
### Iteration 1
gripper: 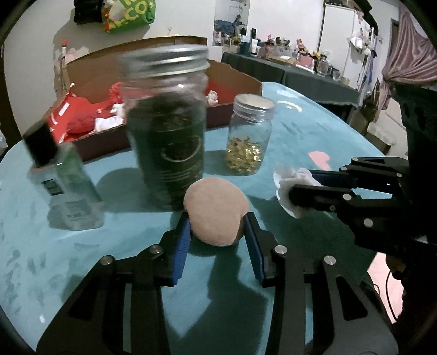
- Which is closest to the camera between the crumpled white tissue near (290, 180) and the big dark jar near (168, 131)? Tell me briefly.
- The big dark jar, by the look of it.
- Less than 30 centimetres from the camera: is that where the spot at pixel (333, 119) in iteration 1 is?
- no
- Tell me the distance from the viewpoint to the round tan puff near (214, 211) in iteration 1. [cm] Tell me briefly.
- It's 11 centimetres away.

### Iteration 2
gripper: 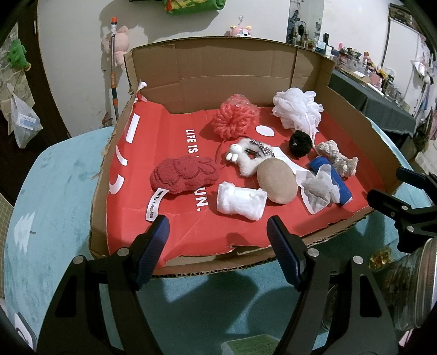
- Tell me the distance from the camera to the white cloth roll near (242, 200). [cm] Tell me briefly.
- Around 15 centimetres.
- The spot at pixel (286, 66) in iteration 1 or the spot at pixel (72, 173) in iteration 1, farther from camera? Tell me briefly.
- It would be the spot at pixel (286, 66) in iteration 1.
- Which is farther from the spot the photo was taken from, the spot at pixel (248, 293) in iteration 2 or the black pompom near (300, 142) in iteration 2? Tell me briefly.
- The black pompom near (300, 142) in iteration 2 is deeper.
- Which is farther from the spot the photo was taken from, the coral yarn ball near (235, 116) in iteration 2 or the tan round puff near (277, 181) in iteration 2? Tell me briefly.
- The coral yarn ball lies farther out.
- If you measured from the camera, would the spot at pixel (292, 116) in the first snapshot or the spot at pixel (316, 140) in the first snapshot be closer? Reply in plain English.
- The spot at pixel (316, 140) in the first snapshot, I think.
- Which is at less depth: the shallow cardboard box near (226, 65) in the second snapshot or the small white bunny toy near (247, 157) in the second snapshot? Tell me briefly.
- The small white bunny toy is nearer.
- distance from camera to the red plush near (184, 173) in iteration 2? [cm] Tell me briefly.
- It's 16 centimetres away.
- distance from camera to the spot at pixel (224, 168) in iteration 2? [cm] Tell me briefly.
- Close to 20 centimetres.
